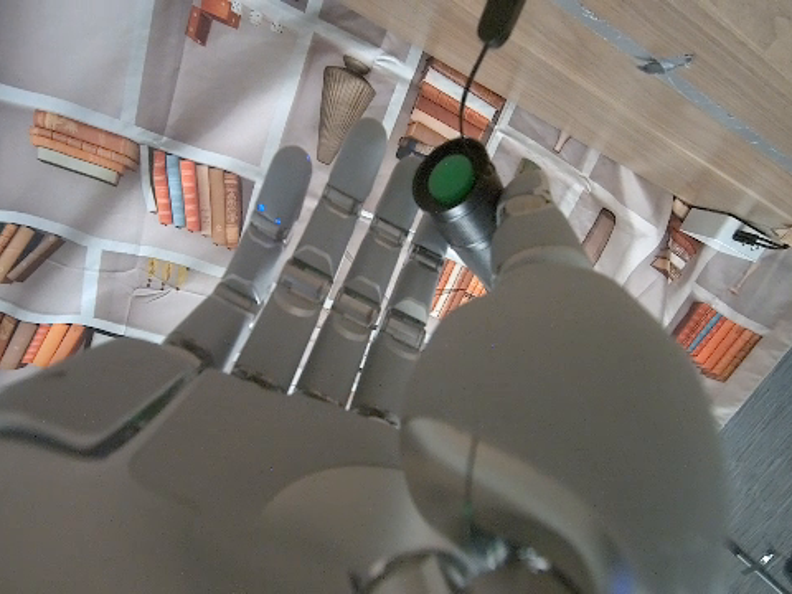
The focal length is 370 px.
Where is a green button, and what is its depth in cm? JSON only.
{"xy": [449, 182], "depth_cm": 12.3}
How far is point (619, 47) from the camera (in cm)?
31.4
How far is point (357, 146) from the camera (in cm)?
13.7
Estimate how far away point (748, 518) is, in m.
1.504
